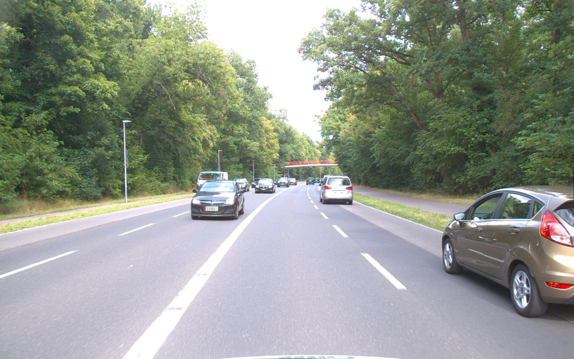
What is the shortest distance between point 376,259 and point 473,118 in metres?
23.3

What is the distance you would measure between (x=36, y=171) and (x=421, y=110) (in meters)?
30.6

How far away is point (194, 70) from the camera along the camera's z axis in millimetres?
41080

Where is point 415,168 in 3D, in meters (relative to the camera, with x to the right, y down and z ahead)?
(9.68, -0.61, 37.77)

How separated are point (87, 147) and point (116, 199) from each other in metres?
5.74

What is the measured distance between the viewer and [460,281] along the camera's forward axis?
7.42 meters

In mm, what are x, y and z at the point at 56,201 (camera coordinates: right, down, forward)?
(-13667, 1366, 28022)

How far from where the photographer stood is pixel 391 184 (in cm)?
5566

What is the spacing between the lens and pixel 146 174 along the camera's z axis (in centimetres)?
4694

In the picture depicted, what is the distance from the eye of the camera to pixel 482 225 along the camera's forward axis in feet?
22.5

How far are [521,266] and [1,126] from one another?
26.4 m

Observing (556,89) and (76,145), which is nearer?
(556,89)

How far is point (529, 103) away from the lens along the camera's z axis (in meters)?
26.9

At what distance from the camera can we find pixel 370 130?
5420 cm

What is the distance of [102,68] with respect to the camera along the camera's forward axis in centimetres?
3235

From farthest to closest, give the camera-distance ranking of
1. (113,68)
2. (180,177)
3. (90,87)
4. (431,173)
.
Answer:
(180,177) → (431,173) → (113,68) → (90,87)

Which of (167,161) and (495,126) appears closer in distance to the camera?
(495,126)

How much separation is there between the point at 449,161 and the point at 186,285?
29259mm

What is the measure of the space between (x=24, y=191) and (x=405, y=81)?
2952 centimetres

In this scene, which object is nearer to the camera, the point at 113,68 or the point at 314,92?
the point at 113,68

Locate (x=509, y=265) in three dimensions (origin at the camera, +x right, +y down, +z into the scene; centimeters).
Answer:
(268, 104, 592)

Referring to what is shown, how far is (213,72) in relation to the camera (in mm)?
38885

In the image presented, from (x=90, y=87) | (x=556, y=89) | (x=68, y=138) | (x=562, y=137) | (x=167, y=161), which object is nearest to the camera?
(x=562, y=137)
